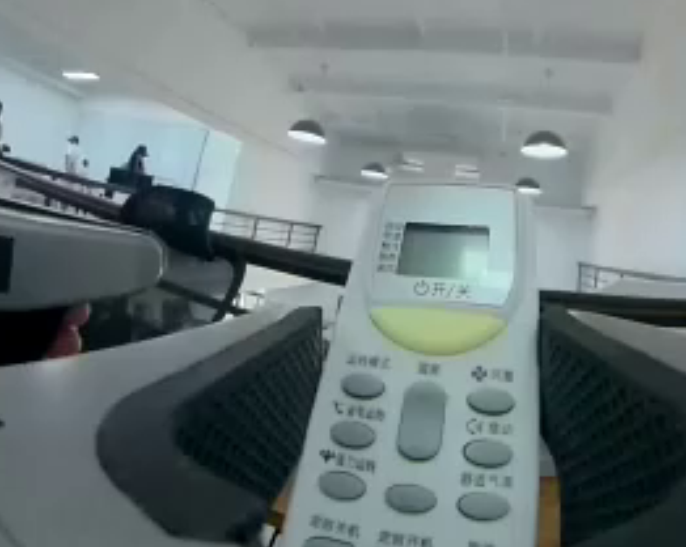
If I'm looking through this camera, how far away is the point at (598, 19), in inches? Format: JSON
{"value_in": 123.6}
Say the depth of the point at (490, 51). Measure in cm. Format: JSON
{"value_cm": 413.7}
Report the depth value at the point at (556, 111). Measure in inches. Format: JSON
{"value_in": 200.1}
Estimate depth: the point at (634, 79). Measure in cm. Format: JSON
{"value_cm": 368.4}
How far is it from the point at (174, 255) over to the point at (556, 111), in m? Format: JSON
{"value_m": 5.856}
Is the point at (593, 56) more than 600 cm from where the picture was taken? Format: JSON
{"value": false}
